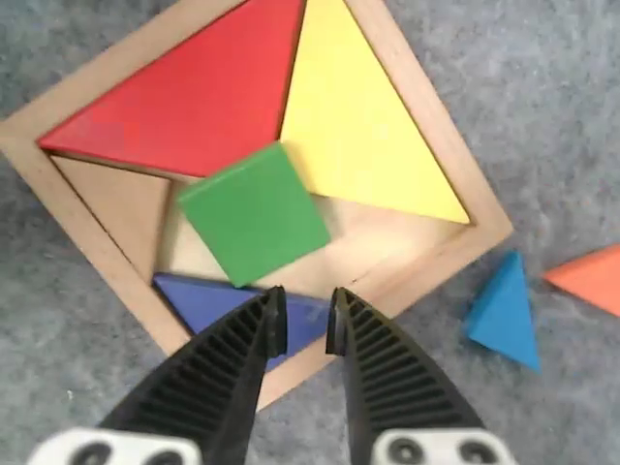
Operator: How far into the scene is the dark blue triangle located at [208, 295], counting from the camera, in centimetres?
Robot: Close to 14.2 centimetres.
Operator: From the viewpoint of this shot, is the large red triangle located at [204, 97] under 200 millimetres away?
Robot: Yes
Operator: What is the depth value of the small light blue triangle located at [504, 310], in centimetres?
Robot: I'd say 15.7 centimetres.
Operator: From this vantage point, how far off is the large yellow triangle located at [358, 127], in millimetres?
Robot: That's 140 millimetres.
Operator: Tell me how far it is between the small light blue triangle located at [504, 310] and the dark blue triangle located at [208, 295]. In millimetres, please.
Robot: Close to 104 millimetres.
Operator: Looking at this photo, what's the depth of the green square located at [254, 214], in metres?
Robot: Its depth is about 0.136 metres.
